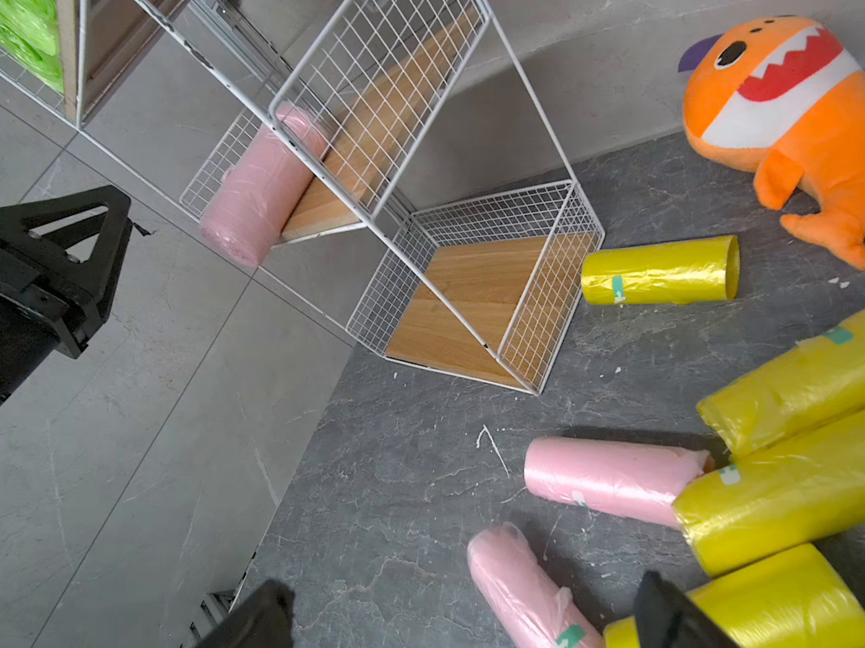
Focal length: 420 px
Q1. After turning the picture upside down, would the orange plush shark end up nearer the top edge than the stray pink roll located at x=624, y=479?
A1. no

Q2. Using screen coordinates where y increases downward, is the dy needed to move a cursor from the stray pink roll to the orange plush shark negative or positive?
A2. negative

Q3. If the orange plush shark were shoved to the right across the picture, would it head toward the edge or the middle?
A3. the edge

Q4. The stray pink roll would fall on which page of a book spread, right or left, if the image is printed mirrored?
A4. left

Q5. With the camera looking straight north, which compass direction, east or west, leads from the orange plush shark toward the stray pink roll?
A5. west

